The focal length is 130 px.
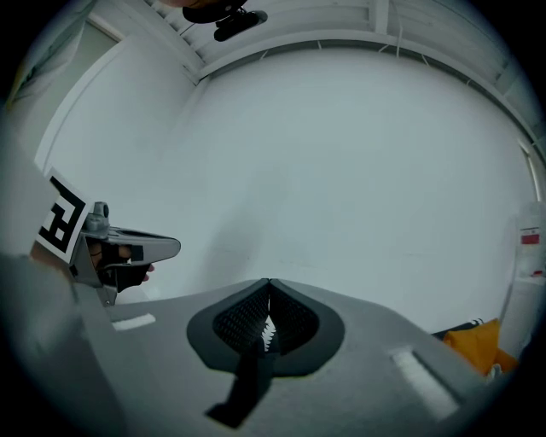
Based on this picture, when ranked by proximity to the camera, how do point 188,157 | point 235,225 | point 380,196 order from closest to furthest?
1. point 380,196
2. point 235,225
3. point 188,157

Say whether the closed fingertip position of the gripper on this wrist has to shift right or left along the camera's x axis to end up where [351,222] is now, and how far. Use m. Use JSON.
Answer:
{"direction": "right", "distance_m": 0.286}

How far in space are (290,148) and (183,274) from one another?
2.842 feet

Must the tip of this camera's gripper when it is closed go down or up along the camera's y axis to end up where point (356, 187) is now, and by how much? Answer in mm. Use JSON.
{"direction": "up", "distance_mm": 162}

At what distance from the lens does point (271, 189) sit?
0.526 meters

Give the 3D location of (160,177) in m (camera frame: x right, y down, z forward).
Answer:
(-0.902, -0.312, 0.821)

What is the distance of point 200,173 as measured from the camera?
0.676 meters

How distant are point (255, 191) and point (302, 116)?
0.447 m

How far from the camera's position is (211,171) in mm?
652

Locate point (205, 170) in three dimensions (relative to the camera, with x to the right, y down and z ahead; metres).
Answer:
(-0.389, -0.267, 0.668)

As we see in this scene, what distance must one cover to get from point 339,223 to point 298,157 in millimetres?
316

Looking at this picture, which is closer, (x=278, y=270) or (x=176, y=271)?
(x=278, y=270)

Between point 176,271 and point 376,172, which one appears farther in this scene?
point 176,271

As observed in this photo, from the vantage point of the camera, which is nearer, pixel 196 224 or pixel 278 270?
pixel 278 270

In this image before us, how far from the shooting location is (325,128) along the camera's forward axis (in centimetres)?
49.2

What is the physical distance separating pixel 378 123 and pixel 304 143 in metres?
0.379

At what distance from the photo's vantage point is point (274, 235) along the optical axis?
49.3 centimetres

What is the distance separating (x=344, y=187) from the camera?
43.9 centimetres

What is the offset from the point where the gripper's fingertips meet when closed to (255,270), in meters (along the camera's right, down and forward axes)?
(-0.063, 0.162, 0.387)

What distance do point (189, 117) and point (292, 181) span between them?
1151 millimetres

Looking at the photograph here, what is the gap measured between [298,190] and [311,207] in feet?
0.283

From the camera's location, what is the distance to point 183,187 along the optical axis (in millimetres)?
707

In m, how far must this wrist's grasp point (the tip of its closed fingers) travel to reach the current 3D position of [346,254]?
0.404

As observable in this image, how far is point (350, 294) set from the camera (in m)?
0.373

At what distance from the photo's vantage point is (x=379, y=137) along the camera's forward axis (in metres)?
0.411

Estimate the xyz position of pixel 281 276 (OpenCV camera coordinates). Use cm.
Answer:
(3.1, 22.8, 45.9)

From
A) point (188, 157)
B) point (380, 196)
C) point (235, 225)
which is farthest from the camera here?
point (188, 157)
